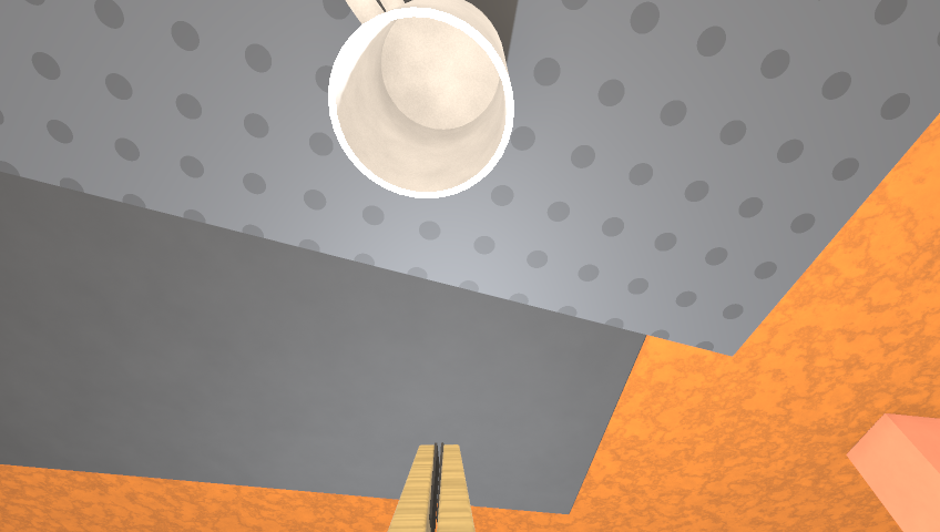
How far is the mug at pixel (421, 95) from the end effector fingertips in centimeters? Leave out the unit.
21.8

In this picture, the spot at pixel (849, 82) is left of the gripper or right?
right

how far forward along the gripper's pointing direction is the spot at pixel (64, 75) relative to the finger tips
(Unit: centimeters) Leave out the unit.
22.3

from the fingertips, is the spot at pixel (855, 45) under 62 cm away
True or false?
true

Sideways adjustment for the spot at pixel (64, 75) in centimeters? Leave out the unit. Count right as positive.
-23.7

